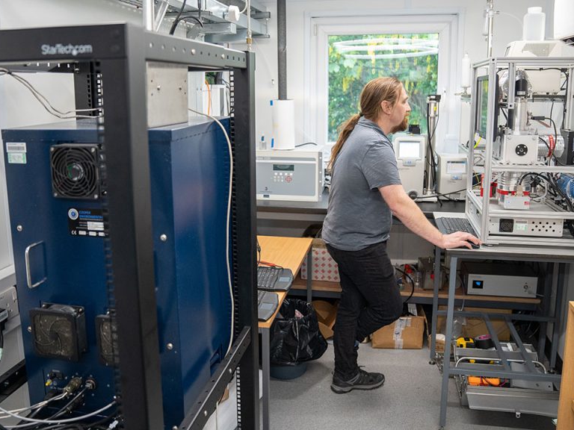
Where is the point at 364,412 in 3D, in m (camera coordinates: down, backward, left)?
(0.94, -2.70, -0.37)

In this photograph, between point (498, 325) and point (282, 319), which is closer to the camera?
point (282, 319)

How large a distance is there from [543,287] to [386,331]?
923 mm

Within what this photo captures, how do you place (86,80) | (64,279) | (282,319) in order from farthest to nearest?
(282,319), (86,80), (64,279)

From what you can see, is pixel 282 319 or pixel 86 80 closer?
pixel 86 80

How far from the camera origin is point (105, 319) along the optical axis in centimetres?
113

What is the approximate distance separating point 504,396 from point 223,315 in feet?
5.61

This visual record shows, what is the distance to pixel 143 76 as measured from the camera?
30.3 inches

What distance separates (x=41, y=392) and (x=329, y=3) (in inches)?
134

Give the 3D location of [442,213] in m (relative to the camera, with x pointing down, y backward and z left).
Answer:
(-0.01, -3.08, -0.84)

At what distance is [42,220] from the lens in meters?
1.13

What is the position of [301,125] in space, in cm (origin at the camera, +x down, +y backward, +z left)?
(-67, -417, -11)

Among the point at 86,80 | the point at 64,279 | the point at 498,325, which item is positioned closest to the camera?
the point at 64,279

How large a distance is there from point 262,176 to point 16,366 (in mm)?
2074

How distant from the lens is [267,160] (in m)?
3.37

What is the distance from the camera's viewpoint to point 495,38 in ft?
12.3

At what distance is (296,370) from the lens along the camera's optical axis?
298 cm

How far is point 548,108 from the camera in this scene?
3214 millimetres

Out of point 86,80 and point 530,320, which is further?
point 530,320

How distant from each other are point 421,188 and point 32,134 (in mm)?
2665

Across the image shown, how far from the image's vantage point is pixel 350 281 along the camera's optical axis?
2725 mm

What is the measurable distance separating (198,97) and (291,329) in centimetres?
139

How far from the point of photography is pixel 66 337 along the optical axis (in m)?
1.14
